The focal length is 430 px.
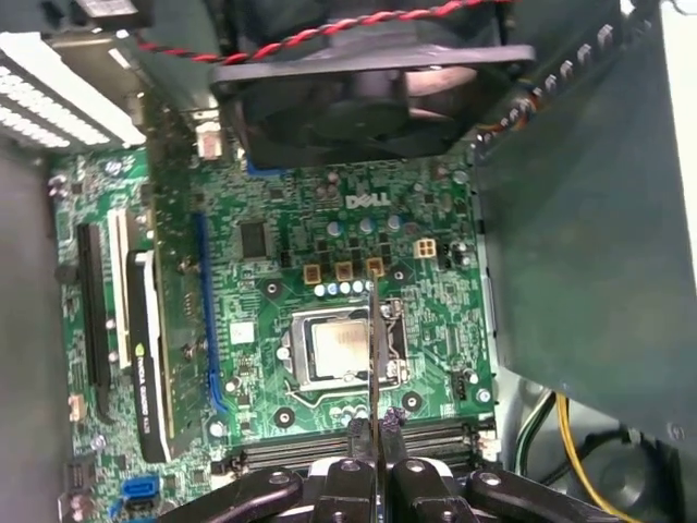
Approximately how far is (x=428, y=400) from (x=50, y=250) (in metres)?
0.235

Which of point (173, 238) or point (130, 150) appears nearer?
point (173, 238)

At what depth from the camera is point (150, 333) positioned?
0.585ft

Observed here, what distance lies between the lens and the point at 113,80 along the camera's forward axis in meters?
0.171

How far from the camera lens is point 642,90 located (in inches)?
5.24

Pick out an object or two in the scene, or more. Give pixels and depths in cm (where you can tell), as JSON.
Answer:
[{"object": "black fan", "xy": [358, 75]}, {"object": "socket", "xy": [333, 349], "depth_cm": 24.8}, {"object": "expansion card", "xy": [146, 349], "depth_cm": 17.8}, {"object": "ram", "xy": [373, 349]}]

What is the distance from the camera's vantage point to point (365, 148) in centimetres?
20.4

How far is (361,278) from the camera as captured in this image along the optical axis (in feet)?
0.830

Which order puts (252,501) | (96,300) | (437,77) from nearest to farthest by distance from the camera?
(252,501)
(437,77)
(96,300)

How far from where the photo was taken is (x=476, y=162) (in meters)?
0.272

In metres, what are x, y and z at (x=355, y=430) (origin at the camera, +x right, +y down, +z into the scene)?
(0.003, 0.055, 0.145)

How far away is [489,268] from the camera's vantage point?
0.270 m

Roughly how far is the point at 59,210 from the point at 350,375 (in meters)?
0.192

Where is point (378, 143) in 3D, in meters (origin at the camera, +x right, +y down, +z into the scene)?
(0.015, -0.058, 0.202)

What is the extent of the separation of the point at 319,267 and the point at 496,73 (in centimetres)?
15.2

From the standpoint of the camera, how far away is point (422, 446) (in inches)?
9.91
